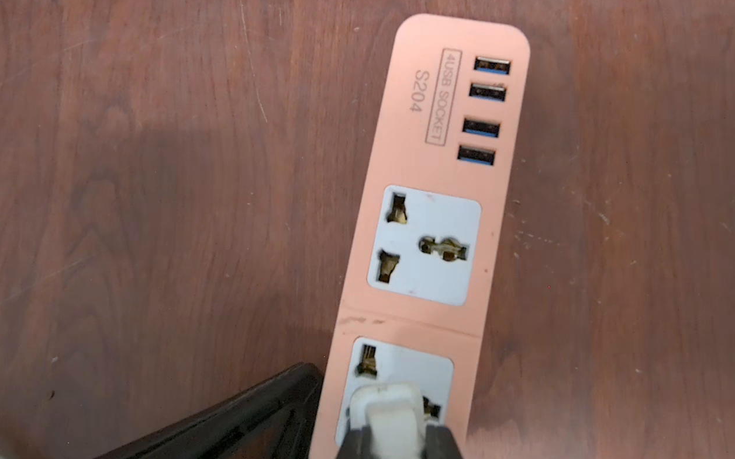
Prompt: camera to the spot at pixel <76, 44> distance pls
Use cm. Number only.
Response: 21.9

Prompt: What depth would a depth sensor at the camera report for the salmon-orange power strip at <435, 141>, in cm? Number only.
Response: 12.4

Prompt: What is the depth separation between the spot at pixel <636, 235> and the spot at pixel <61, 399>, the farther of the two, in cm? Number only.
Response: 3.7

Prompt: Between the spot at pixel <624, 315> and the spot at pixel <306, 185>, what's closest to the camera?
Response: spot at pixel <624, 315>

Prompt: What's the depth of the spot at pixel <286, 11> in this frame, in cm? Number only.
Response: 19.9

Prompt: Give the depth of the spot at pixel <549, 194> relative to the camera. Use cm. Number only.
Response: 16.1

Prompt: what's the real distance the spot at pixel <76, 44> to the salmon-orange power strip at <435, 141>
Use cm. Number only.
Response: 20.5

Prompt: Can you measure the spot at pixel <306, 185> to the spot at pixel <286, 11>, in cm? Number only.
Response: 8.4

